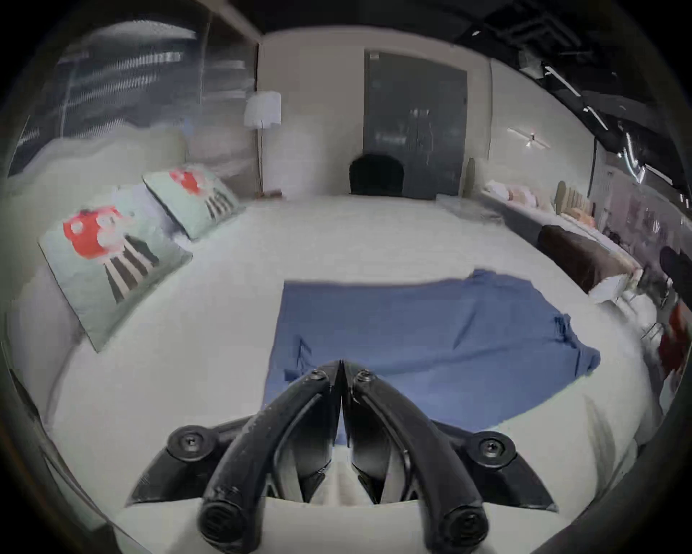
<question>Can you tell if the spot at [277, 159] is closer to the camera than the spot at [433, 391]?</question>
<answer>no</answer>
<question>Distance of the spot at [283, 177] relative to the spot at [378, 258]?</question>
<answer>around 233.8 centimeters</answer>
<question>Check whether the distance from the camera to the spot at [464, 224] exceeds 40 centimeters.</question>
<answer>yes</answer>
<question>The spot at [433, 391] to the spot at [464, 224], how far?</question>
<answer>around 82.6 centimeters</answer>
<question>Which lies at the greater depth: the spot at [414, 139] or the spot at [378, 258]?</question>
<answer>the spot at [414, 139]</answer>
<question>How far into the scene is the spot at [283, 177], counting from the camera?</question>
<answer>around 232.1 centimeters</answer>
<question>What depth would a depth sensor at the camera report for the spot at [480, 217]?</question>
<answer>around 87.9 centimeters</answer>
